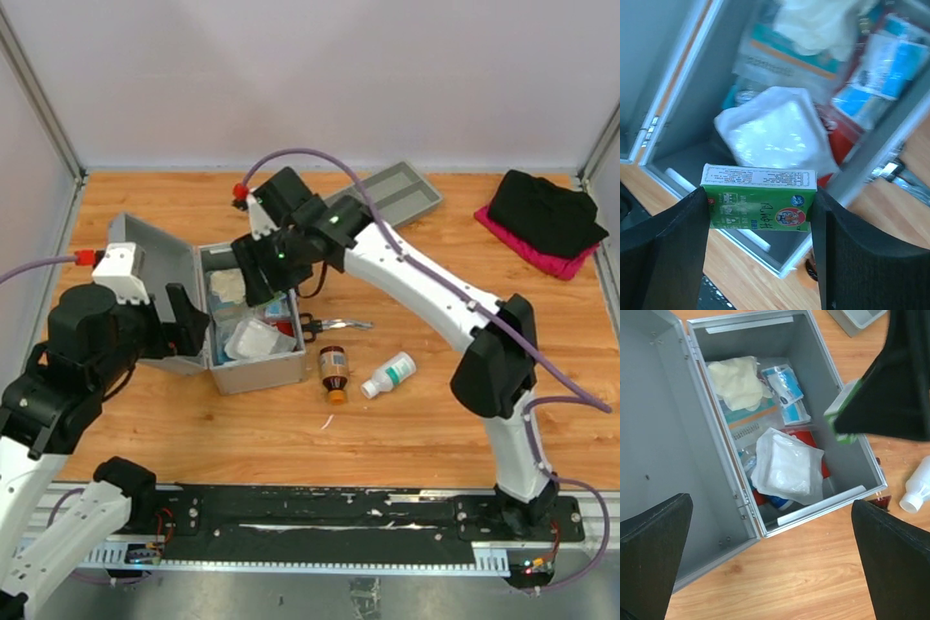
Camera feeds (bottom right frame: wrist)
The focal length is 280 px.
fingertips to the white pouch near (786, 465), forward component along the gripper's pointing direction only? 152 mm
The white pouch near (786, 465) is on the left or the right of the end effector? Right
